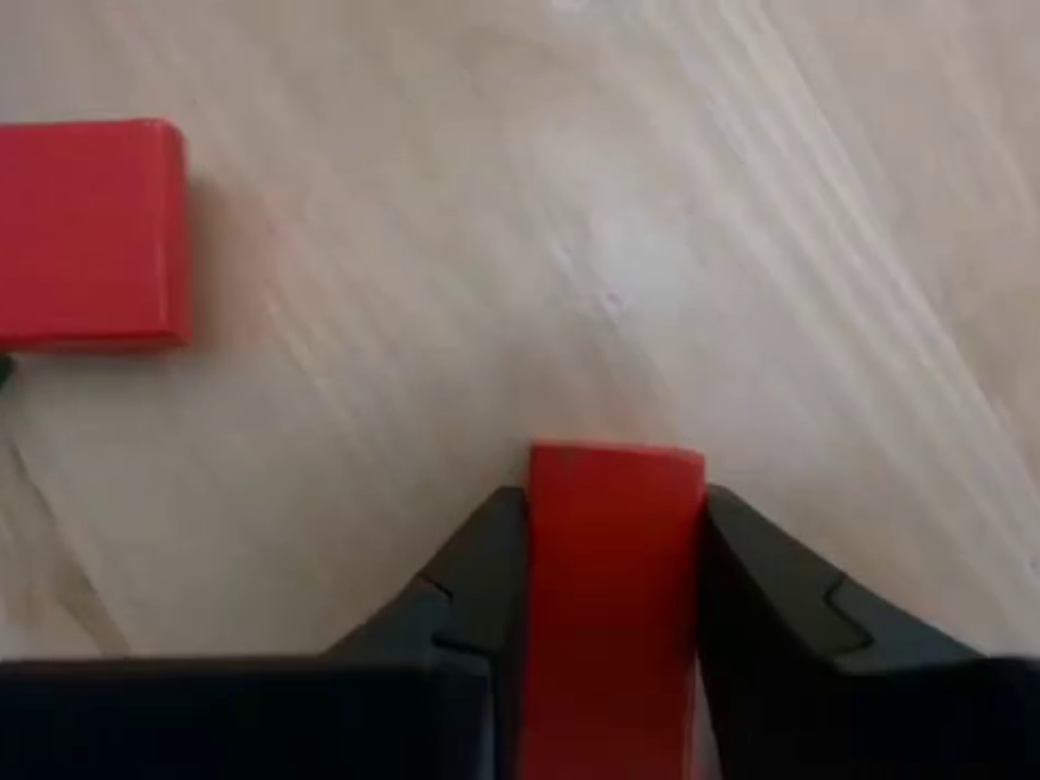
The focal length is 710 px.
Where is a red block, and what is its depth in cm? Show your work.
Pixel: (31, 209)
Edges: (29, 125), (36, 348)
Apparent size = sqrt((36 - 29)**2 + (348 - 125)**2) = 223 px
True size ~ 2.9 cm
Distance from the camera = focal length * true size / apparent size = 710 * 2.9 / 223 = 9.2 cm
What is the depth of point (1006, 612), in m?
0.107
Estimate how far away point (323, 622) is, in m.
0.109
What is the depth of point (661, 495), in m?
0.096
